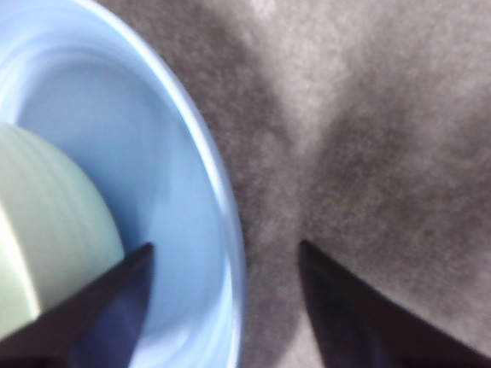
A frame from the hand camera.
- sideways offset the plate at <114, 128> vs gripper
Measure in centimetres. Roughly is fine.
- About 4 cm left, I think.
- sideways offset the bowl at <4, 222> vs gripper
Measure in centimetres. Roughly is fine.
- About 6 cm left, I think.
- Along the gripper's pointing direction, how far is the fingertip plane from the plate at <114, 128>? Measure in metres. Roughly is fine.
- Estimated 0.04 m.
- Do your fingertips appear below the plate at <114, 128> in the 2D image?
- Yes.
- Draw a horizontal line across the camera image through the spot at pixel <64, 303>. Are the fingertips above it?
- Yes.
